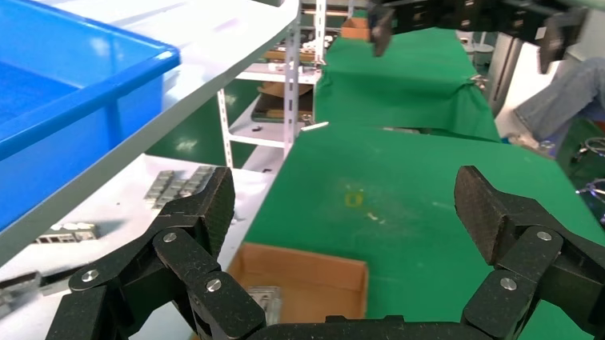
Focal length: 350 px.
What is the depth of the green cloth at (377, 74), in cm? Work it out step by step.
True size: about 58.1 cm
Edges: (323, 69), (473, 85)
Apparent size = sqrt((473 - 323)^2 + (85 - 69)^2) = 151 px
Depth = focal length * true size / apparent size = 350 * 58.1 / 151 = 134.7 cm
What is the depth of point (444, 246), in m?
0.586
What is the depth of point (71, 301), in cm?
8.4
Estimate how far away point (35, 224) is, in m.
0.208
